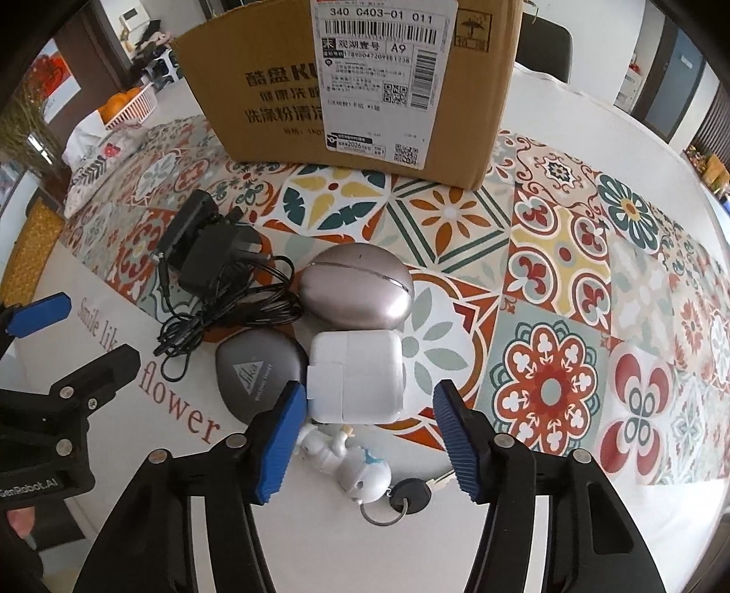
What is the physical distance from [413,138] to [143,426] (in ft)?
0.936

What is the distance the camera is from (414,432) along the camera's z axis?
0.140 m

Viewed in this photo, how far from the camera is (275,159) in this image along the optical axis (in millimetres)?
213

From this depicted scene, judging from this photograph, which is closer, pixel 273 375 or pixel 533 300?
pixel 273 375

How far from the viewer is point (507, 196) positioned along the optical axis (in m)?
0.186

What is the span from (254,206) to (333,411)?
17.5cm

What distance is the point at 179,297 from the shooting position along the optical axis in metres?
0.185

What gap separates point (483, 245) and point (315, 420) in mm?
148

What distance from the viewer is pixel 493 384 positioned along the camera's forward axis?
143 millimetres

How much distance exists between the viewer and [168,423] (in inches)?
5.97

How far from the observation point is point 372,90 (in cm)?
12.4

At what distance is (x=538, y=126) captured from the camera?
0.724 feet

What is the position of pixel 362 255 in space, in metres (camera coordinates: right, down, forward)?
(-0.003, -0.031, 0.147)

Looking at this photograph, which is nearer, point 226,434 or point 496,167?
point 226,434

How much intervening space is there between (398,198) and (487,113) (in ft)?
0.300

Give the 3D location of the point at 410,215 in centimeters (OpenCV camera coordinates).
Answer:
(2.9, -6.8, 18.5)

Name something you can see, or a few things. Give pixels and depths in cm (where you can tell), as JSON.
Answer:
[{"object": "patterned runner", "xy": [570, 283], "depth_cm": 15.8}, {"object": "silver oval case", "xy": [358, 287], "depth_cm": 14.1}, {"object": "white charger", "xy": [358, 378], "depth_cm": 12.4}, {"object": "grey case", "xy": [259, 373], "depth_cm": 13.0}, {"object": "white figurine keychain", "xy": [351, 461], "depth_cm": 11.7}, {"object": "chair", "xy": [547, 49]}]

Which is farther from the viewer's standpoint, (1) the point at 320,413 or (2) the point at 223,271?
(2) the point at 223,271
